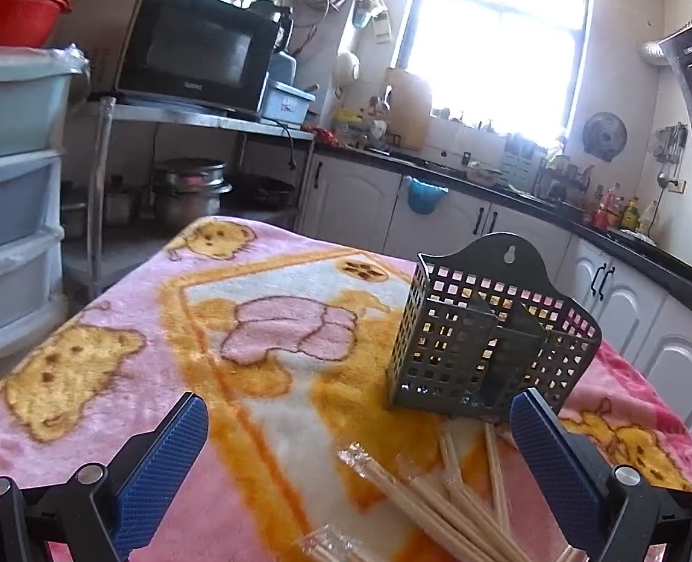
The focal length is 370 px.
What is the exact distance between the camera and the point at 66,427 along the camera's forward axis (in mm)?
190

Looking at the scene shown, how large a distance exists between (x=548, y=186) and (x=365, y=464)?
6.703 ft

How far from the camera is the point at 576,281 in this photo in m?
1.310

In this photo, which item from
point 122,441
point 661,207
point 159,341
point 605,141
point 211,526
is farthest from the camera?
point 605,141

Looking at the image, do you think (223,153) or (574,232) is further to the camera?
(223,153)

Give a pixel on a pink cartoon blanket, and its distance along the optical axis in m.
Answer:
(102,390), 0.235 m

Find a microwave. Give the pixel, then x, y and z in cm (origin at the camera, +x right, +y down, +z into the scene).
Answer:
[198,53], at (-32.8, -51.0, 66.8)

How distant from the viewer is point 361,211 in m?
1.673

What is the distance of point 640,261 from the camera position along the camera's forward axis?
0.839 meters

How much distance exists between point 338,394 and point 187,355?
0.459ft

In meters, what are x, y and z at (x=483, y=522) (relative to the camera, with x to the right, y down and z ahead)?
(0.087, 0.153, 0.188)

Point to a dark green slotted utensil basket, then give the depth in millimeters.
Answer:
(487,342), 279 millimeters

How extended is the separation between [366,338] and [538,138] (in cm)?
205.5

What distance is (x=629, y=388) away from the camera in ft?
1.409

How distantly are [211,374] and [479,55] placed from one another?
234.9 cm

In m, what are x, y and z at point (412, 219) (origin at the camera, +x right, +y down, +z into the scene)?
(0.295, -0.275, 1.624)

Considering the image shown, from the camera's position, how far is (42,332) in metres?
0.557

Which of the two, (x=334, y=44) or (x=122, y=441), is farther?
(x=334, y=44)

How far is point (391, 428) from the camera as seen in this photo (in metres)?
0.282

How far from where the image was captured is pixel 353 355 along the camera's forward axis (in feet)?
1.221
